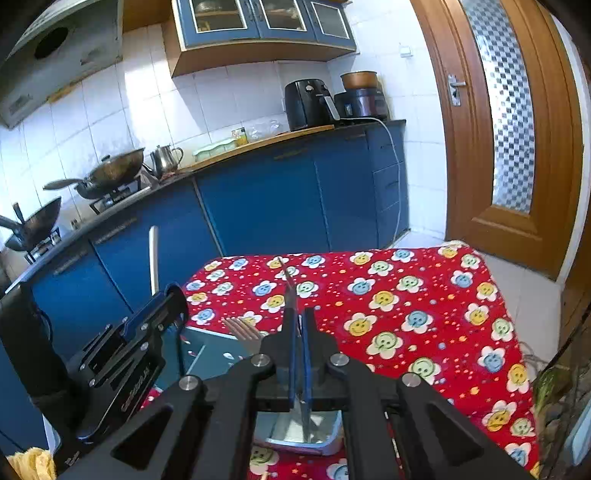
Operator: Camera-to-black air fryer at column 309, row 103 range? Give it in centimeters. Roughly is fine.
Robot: Roughly 103cm.
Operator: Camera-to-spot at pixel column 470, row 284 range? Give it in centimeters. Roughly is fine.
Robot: Roughly 27cm.
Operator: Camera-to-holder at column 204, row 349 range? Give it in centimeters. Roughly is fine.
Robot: Roughly 18cm.
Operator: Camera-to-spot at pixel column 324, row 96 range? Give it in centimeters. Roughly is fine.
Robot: Roughly 101cm.
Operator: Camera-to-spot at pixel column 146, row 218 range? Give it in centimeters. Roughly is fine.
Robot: Roughly 59cm.
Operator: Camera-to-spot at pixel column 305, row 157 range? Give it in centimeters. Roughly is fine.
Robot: Roughly 88cm.
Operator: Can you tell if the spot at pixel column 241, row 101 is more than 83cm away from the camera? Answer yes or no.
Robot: Yes.
